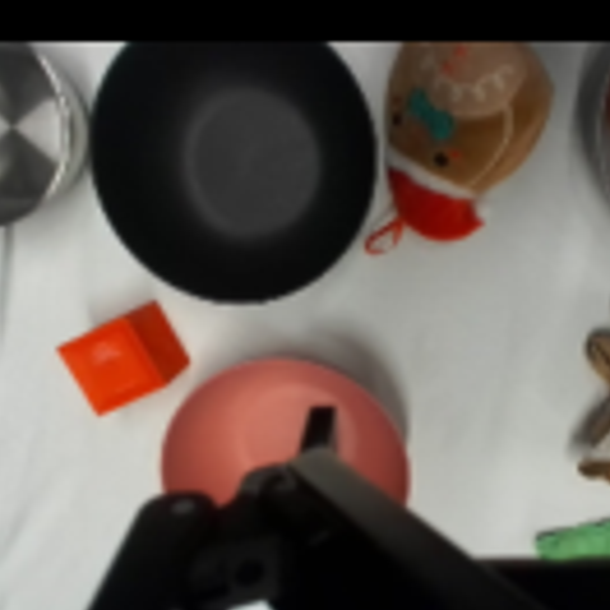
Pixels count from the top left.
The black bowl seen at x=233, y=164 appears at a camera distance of 413 mm.
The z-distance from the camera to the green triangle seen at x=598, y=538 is 414 mm.
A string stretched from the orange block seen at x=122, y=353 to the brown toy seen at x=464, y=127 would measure 269 mm.
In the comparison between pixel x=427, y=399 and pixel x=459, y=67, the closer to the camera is pixel x=459, y=67.
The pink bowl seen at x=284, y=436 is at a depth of 443 mm.
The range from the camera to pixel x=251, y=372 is 407 mm.
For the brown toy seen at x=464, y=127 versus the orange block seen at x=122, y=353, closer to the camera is the brown toy.
